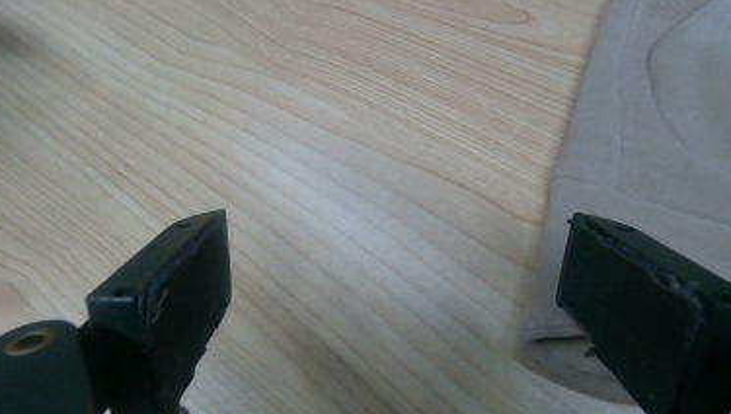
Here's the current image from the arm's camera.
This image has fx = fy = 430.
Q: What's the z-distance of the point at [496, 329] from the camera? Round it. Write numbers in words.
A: twelve centimetres
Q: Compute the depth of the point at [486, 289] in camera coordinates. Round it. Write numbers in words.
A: thirteen centimetres
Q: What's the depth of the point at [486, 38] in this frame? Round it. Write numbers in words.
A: nineteen centimetres
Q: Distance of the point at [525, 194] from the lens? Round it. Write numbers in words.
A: fifteen centimetres
